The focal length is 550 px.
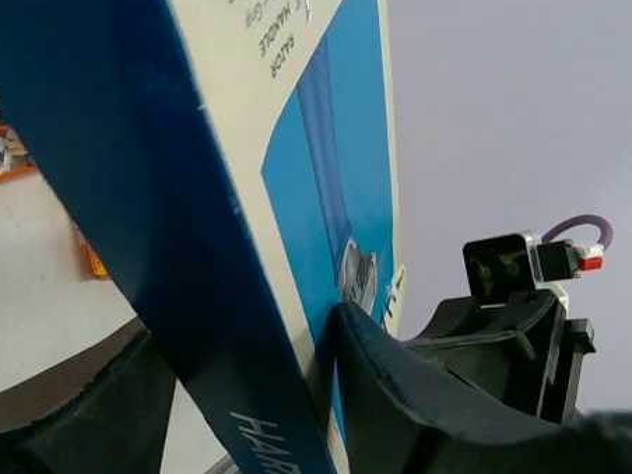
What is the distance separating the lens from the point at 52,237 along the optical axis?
424mm

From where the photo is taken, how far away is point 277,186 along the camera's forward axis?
0.099 metres

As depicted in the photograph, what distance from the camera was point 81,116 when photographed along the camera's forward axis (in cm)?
6.9

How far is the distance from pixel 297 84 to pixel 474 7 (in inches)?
28.75

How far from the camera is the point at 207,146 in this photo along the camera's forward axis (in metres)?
0.075

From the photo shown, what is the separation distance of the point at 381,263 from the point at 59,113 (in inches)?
5.73

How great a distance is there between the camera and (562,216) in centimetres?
72.3

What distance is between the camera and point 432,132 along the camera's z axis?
769 mm

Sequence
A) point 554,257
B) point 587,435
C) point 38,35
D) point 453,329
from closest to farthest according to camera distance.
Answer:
point 587,435 → point 38,35 → point 453,329 → point 554,257

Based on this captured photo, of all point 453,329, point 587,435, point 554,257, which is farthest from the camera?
point 554,257

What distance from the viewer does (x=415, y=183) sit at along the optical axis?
77.9 cm

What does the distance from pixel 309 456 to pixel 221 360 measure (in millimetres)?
47

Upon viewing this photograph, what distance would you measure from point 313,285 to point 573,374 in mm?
202

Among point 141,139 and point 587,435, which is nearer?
point 587,435

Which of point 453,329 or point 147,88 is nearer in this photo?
point 147,88

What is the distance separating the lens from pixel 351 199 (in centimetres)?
15.4

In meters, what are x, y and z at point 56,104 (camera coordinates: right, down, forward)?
(-0.033, -0.017, 0.067)

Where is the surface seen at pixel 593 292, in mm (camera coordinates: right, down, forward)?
(351, 71, 718)

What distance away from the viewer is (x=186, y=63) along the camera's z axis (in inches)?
2.62

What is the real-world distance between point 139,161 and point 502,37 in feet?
2.477

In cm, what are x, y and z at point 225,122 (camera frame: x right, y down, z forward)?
(-1.3, -1.6, 7.7)

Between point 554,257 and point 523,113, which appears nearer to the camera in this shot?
point 554,257
